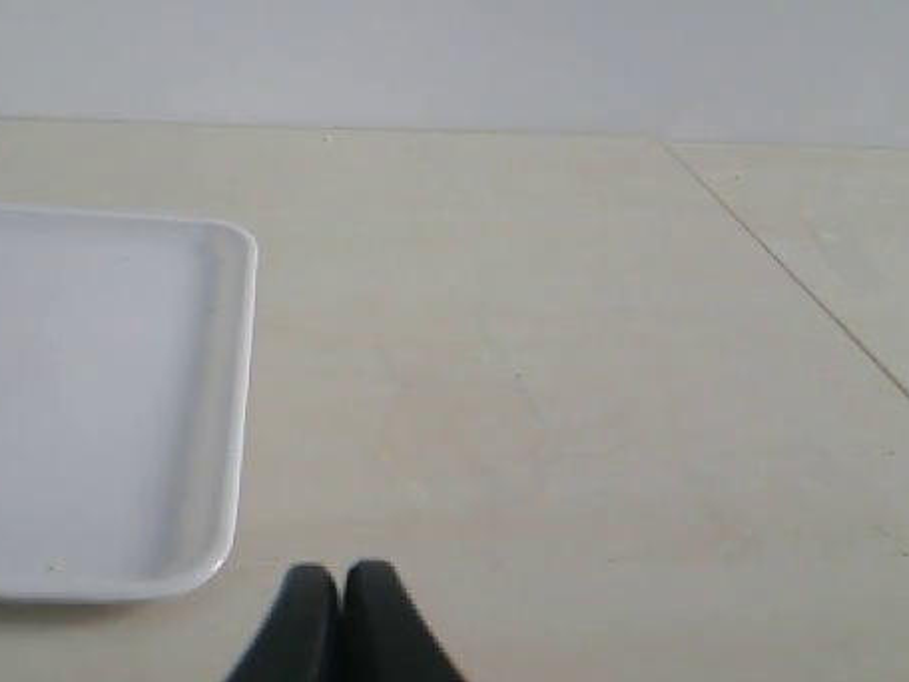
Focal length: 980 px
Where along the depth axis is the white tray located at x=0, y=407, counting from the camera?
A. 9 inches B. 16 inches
B
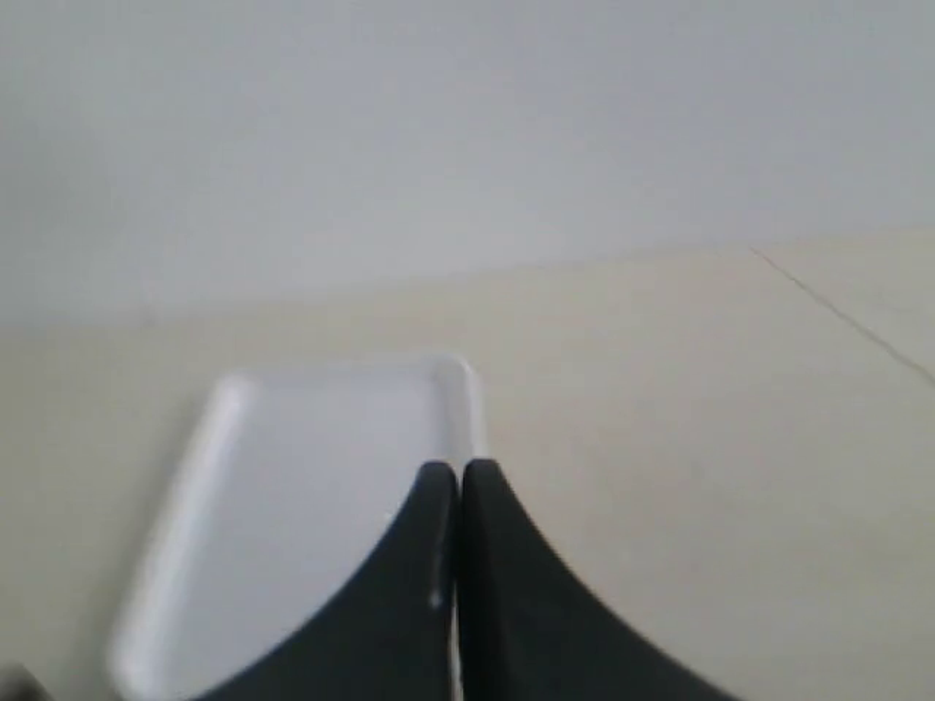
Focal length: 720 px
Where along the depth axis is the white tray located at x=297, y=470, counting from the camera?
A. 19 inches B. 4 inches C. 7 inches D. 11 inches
A
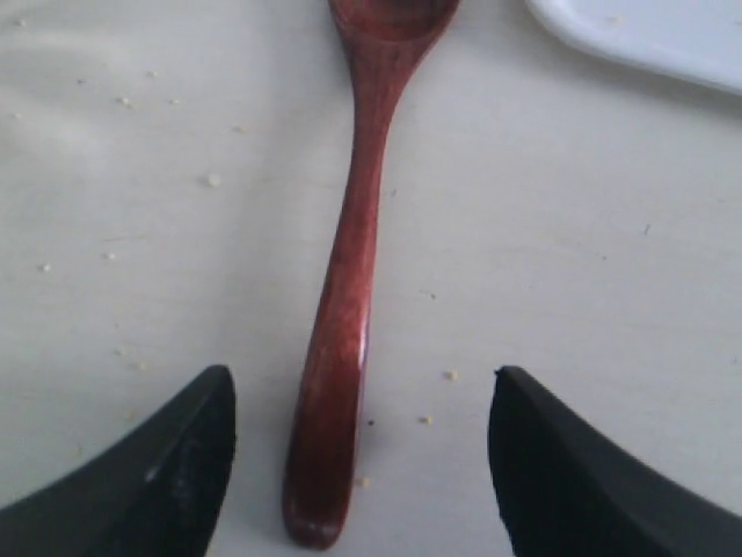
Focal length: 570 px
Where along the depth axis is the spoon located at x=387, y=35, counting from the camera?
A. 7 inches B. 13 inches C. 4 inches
A
